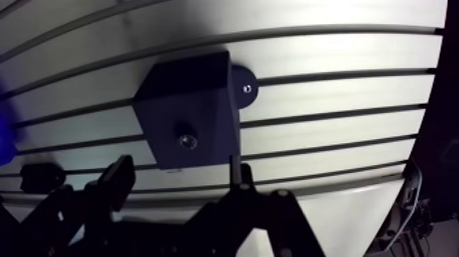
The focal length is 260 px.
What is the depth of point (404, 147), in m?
0.307
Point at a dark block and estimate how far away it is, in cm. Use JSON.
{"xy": [185, 109], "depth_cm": 19.1}
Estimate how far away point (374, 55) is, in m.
0.227
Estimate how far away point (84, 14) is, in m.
0.204
